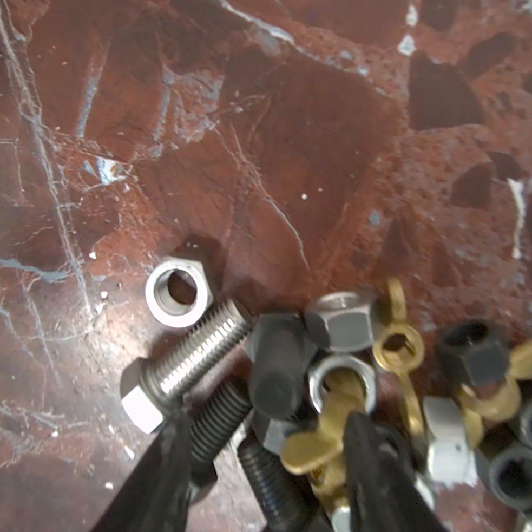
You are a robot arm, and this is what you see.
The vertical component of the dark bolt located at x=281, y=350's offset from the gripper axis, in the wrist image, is 1 mm up.
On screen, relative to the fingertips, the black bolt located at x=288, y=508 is lower.
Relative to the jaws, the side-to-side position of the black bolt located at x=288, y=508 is 7 mm right.
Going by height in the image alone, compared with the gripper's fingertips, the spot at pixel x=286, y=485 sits lower.
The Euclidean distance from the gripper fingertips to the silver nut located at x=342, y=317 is 39 mm.
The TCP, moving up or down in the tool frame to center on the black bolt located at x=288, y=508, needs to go 58 mm down.
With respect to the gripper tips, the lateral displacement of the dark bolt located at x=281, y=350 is 4 mm right.
